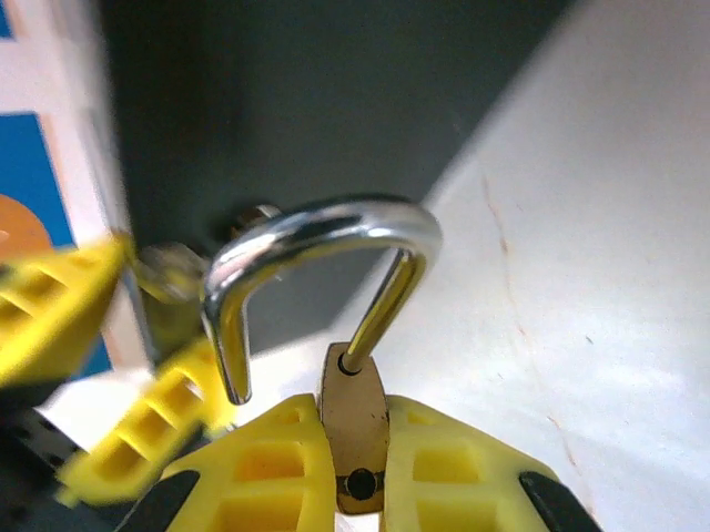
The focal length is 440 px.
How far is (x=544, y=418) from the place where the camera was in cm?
11.7

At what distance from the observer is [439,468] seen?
2.84 inches

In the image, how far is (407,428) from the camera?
3.05 inches

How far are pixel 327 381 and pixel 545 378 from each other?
5.9 cm

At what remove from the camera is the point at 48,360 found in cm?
13.4

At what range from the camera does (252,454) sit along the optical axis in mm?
72

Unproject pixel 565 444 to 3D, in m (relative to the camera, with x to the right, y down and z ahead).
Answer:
(0.055, 0.047, 0.113)

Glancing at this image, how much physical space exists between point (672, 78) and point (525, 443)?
99mm

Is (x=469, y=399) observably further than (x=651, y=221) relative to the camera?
Yes

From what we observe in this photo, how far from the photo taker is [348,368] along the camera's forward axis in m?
0.095

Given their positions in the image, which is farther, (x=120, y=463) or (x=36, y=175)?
(x=36, y=175)

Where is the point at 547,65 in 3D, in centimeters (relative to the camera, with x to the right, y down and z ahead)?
(4.1, -4.2, 9.1)

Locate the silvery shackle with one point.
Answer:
[334, 222]

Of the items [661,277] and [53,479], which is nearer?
[661,277]

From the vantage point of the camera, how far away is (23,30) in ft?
2.139

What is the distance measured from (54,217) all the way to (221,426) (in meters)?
0.686

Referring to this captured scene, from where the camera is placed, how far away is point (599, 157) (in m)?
0.086

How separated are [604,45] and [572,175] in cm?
2.5
